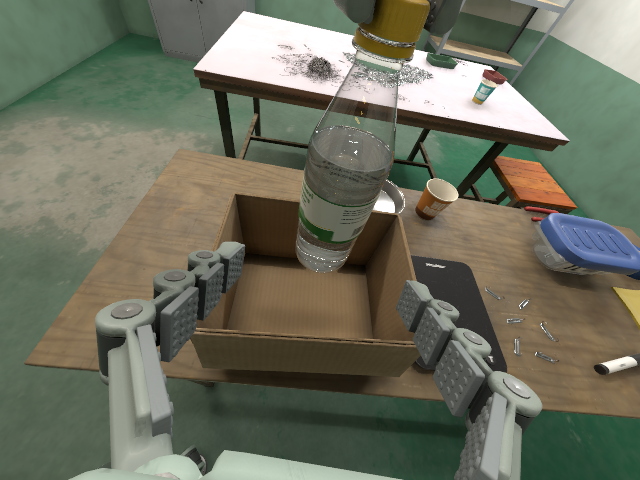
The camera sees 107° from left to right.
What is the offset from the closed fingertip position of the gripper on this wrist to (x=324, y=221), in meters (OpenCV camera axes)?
(0.002, -0.041, 0.042)

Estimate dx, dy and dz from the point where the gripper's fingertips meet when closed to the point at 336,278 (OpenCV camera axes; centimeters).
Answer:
(3.0, 4.9, 31.1)

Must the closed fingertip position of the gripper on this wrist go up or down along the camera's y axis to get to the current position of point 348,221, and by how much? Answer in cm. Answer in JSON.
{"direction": "up", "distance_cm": 4.1}

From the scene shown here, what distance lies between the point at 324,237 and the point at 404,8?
5.75 inches

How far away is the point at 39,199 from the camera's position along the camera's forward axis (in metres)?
1.299

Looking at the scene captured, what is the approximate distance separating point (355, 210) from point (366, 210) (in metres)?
0.012

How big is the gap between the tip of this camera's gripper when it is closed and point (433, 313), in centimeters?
6.3

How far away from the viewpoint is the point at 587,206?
6.910 feet

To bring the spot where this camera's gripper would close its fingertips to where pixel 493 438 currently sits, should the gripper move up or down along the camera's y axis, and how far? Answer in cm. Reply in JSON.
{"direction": "down", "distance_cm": 2.7}

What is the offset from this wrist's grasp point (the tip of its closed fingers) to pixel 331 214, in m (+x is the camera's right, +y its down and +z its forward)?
(0.007, -0.046, 0.033)

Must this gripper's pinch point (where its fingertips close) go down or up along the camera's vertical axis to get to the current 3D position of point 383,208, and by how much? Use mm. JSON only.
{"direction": "up", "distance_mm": 104}

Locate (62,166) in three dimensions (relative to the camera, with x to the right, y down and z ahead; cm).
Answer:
(-159.4, -45.5, 145.5)

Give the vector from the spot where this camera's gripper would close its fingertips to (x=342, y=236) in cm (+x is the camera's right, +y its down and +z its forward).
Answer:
(1.7, -2.9, 5.6)

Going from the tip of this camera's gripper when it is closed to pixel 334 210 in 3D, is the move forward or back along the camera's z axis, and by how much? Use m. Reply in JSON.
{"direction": "forward", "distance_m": 0.029}

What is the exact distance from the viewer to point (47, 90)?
1.863m

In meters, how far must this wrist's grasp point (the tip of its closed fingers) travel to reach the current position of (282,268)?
0.314

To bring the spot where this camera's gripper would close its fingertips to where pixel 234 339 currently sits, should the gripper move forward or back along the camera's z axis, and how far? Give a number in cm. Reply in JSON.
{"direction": "forward", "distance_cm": 8.3}

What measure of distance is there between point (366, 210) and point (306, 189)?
0.050m

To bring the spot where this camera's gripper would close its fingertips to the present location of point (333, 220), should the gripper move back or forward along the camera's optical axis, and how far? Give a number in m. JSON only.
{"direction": "forward", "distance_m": 0.038}

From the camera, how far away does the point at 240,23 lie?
1.240m
